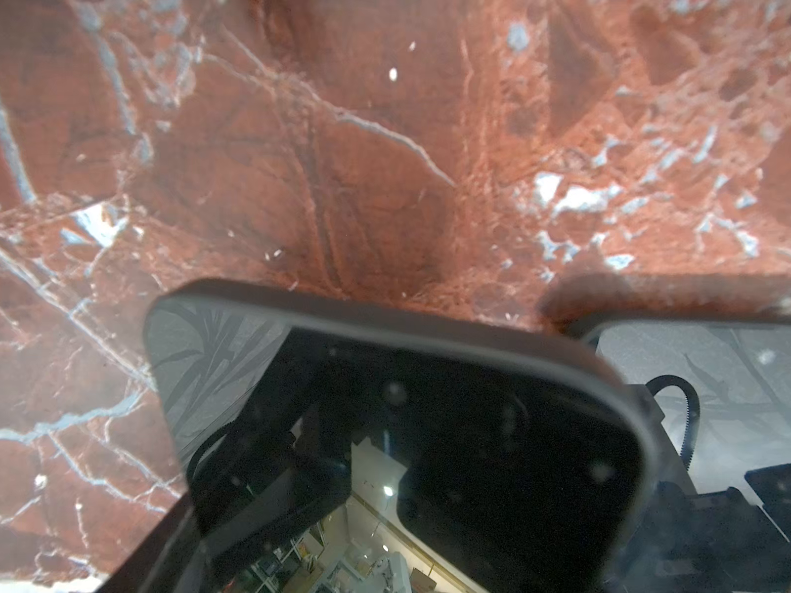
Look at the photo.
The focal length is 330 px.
Prompt: Does the marble at (521,163) appear on the left or right relative to the tool tip?
Response: Right

Prompt: What distance along the pointing axis separates the jaws from the marble at (521,163)? Report lengths in millimeters.
Response: 19 millimetres

Prompt: In the camera on the hand, the marble at (521,163) is how much up or down from the gripper center line? Report lengths in millimeters.
Response: 79 millimetres up

